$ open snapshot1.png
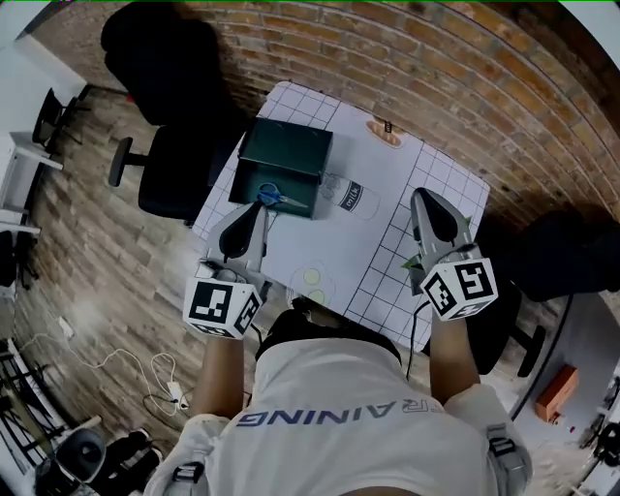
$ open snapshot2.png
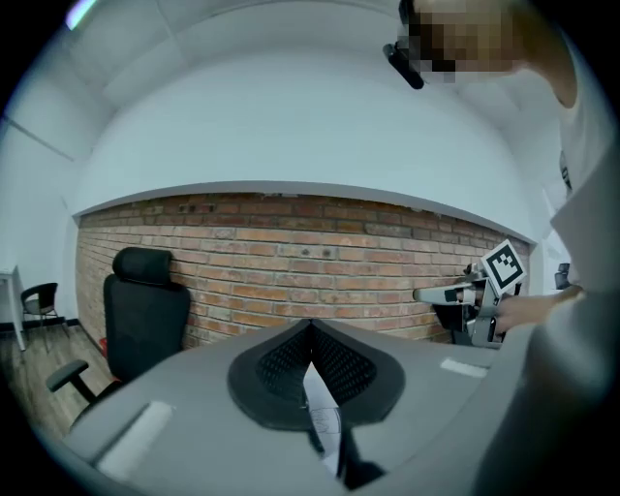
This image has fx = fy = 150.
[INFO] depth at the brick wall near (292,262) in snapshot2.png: 569mm
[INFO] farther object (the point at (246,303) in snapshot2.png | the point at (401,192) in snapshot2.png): the point at (246,303) in snapshot2.png
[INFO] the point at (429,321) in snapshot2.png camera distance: 548mm
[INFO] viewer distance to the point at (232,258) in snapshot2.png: 565mm
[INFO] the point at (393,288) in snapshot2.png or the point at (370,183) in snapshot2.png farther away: the point at (393,288) in snapshot2.png
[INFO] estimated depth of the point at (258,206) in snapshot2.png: 593mm
